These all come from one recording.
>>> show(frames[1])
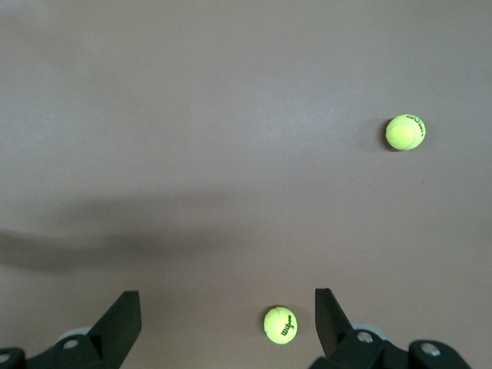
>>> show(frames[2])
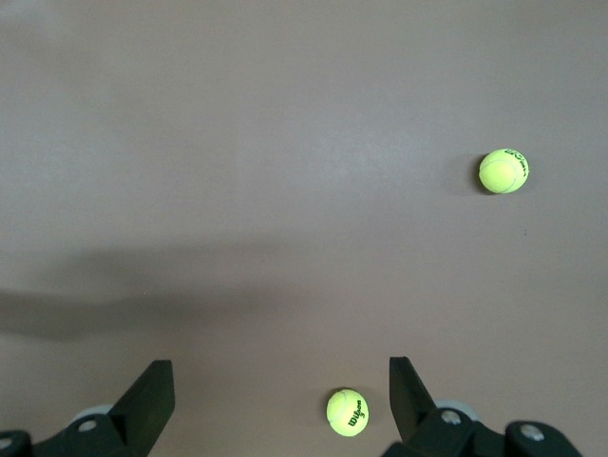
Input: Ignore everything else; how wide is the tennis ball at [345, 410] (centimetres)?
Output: Around 6.8 cm.
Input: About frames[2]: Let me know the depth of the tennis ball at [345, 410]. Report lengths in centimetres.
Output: Around 57.5 cm.
